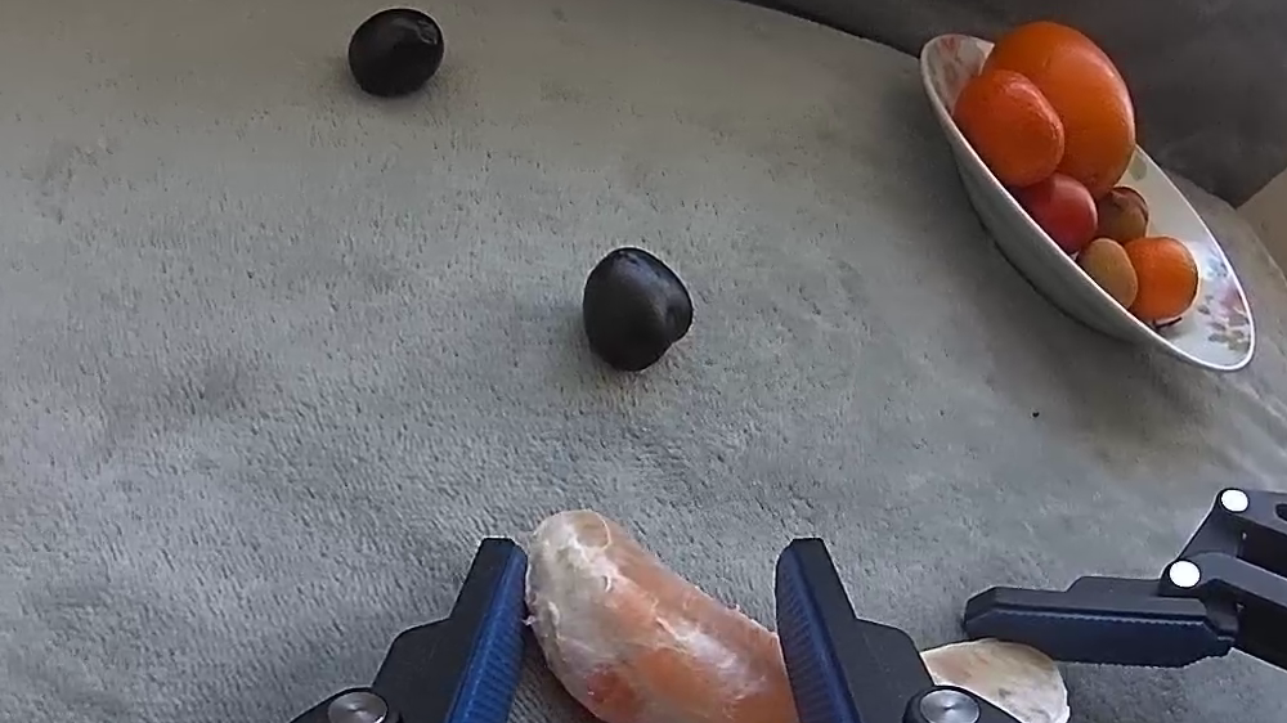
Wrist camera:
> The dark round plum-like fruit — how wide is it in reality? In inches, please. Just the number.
0.9
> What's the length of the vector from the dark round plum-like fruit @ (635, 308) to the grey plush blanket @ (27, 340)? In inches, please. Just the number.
4.8
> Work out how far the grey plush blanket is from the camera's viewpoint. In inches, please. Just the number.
4.4
